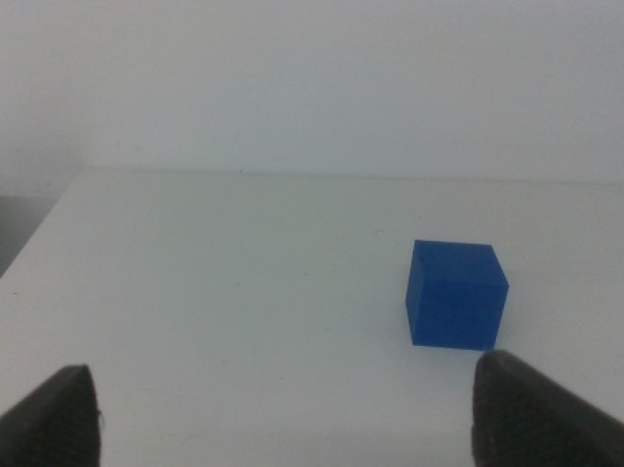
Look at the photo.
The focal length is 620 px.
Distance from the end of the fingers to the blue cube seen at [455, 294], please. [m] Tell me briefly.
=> From the end effector fingertips to the blue cube seen at [455, 294] it is 0.269 metres.
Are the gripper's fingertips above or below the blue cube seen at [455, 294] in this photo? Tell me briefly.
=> The gripper's fingertips appear below the blue cube seen at [455, 294] in the photo.
